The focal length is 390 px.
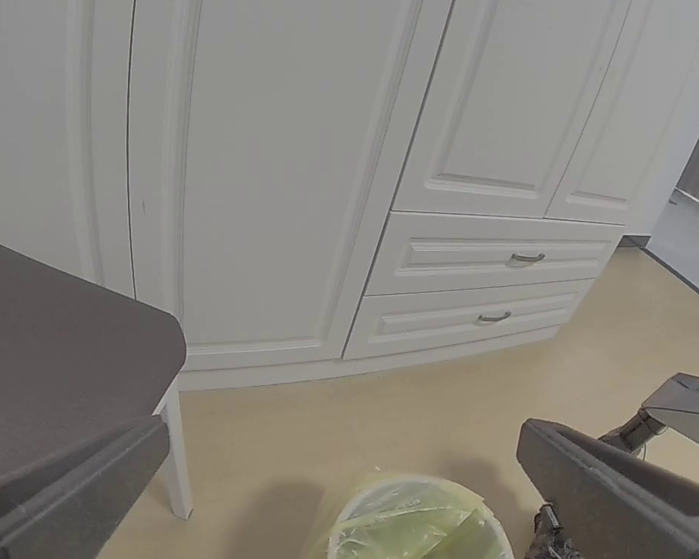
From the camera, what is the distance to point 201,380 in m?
0.750

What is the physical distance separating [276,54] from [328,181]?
0.200 m

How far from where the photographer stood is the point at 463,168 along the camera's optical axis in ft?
2.092

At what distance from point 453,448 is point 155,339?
2.320 ft

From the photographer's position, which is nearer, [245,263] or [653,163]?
[245,263]

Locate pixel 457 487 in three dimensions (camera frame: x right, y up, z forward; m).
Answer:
(0.143, -0.279, 0.482)

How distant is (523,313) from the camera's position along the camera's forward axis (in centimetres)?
101.6

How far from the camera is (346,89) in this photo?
0.482 metres

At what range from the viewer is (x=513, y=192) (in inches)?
28.21

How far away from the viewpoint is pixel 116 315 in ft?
1.071

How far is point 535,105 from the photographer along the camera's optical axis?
0.603 m

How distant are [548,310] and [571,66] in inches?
27.66

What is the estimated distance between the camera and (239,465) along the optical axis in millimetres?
674

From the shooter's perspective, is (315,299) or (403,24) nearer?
(403,24)

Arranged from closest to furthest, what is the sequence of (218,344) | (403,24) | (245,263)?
(403,24) < (245,263) < (218,344)

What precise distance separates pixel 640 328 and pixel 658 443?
67.6cm

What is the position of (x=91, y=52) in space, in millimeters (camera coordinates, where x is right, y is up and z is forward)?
(-294, 250, 342)

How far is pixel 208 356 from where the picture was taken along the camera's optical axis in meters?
0.709

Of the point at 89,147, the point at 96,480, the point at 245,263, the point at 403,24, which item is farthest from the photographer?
the point at 245,263

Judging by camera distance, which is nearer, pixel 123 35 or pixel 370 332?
pixel 123 35

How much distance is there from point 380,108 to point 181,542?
0.736 meters

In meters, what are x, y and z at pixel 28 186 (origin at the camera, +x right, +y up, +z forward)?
(-0.418, 0.111, 0.404)

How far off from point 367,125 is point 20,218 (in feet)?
1.655
